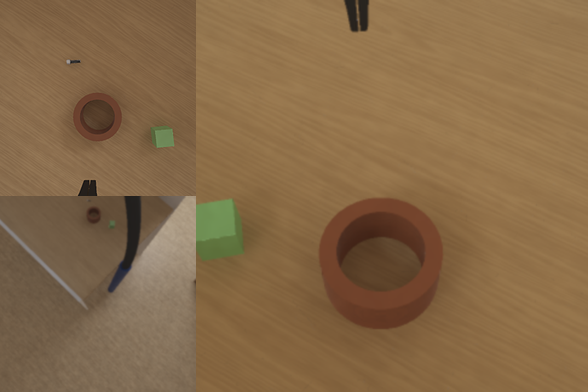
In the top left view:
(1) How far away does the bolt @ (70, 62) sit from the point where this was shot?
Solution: 39.8 centimetres.
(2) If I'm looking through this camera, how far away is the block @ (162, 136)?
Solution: It's roughly 36.0 centimetres from the lens.
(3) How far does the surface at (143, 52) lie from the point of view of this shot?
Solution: Roughly 39.6 centimetres.
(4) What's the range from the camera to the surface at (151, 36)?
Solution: Maybe 39.4 centimetres.
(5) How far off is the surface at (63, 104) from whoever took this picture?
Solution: Maybe 41.1 centimetres.
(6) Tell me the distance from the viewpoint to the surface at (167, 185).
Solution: About 39.9 centimetres from the camera.
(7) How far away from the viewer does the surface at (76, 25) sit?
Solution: Estimated at 40.5 centimetres.
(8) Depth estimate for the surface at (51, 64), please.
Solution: Looks like 41.1 centimetres.
